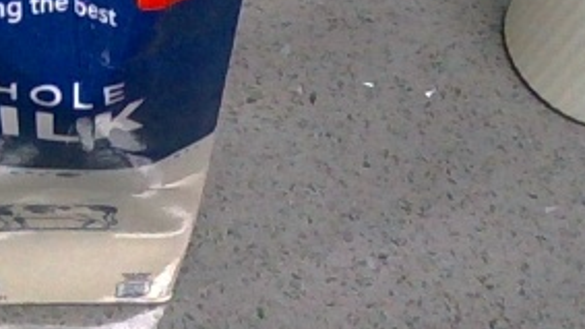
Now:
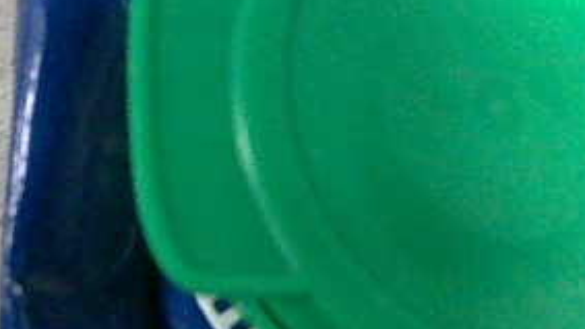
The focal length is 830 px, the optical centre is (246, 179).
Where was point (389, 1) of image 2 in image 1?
out of view
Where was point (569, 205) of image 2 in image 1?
out of view
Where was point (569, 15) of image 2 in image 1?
out of view
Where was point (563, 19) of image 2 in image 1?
out of view
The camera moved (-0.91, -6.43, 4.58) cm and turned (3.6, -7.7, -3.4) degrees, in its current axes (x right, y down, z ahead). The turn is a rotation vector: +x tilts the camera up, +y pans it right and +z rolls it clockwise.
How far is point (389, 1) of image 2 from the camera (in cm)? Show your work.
Match in image 1: out of view, so can't triangulate
Depth by eye ≈ 6.0 cm
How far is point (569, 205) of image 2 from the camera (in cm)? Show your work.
Match in image 1: out of view, so can't triangulate
Depth by eye ≈ 6.0 cm
